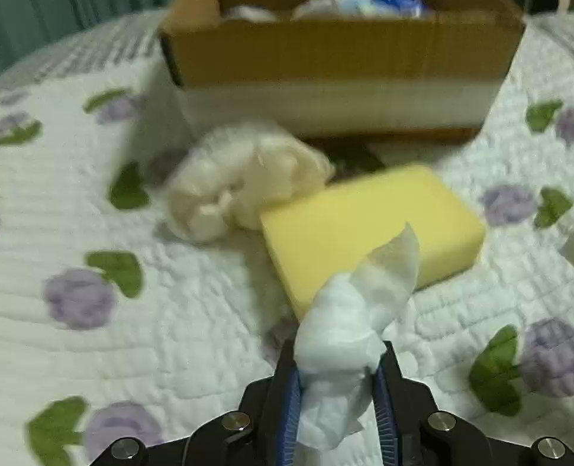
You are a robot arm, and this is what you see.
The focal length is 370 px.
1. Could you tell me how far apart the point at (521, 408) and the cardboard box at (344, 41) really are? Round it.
roughly 21 cm
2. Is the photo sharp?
No, the photo is rather soft and blurry, especially in the background.
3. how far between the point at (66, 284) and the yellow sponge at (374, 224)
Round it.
roughly 18 cm
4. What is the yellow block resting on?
The yellow block is resting on a white quilted cloth with a floral pattern.
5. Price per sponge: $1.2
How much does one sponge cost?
One sponge costs $1.2.
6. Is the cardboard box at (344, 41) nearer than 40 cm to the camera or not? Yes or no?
yes
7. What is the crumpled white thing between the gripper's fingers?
A piece of tissue
